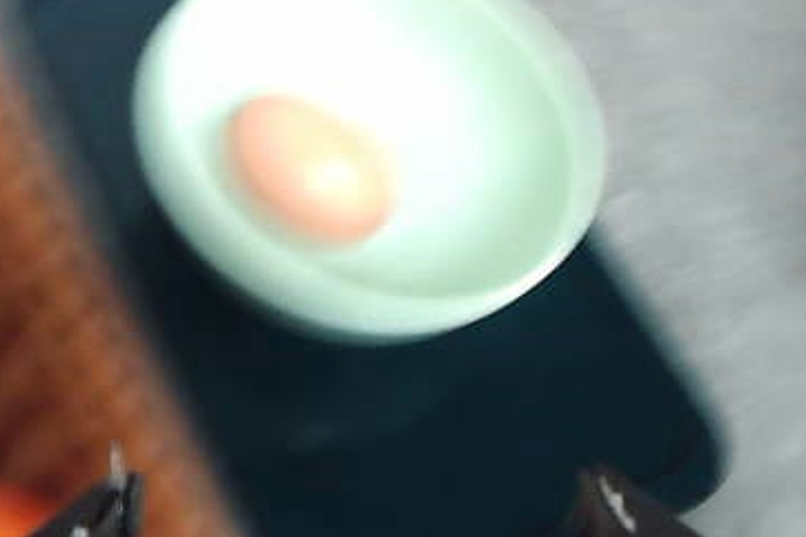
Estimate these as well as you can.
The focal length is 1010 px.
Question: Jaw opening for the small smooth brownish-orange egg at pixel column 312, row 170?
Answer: 62 mm

